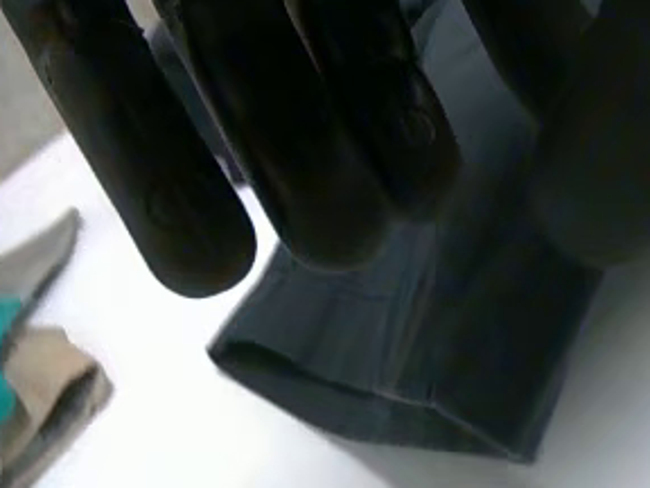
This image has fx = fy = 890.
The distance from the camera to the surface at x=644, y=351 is 0.27 meters.
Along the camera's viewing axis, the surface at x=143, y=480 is 0.35 meters out.
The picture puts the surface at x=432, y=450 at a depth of 0.28 meters.
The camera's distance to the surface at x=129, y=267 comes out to 0.49 meters.
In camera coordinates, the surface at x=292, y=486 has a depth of 0.31 meters.
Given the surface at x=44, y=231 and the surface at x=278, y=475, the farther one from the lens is the surface at x=44, y=231.
